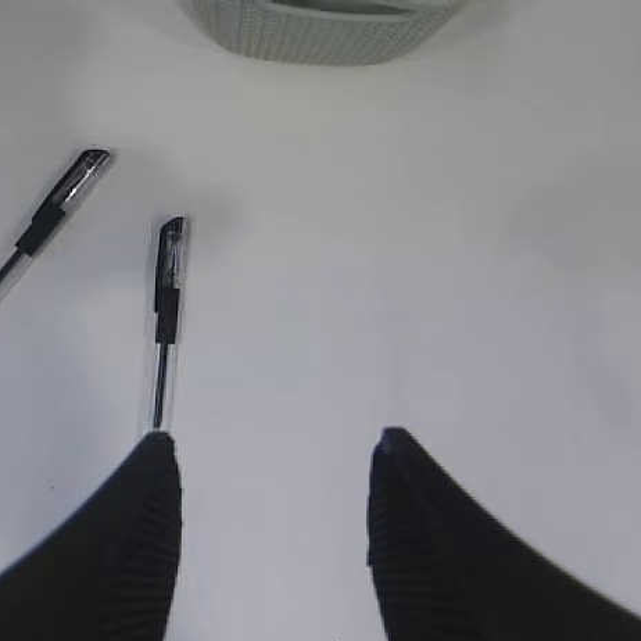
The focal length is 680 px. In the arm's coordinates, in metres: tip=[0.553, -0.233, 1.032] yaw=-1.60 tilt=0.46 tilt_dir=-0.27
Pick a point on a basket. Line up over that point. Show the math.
Basket: at (319, 35)
Going straight down, the gripper lands at: (210, 362)
Gap right in the image ≈ 0.052 m
Gap up in the image ≈ 0.160 m
Image right, in the arm's axes = (cos(yaw), sin(yaw)) = (cos(-1.60), sin(-1.60)) = (-0.029, -1.000)
Image up, in the arm's axes = (-sin(yaw), cos(yaw)) = (1.000, -0.029)
Move = gap right * image right + gap up * image up = 0.052 * (-0.029, -1.000) + 0.160 * (1.000, -0.029) = (0.158, -0.057) m
Target = tip + move = (0.553, -0.233) + (0.158, -0.057) = (0.711, -0.290) m
Distance to move = sqrt(0.158^2 + (-0.057)^2) = 0.168 m
Lined up already (within 0.02 m)? 0.168 >= 0.02, so no
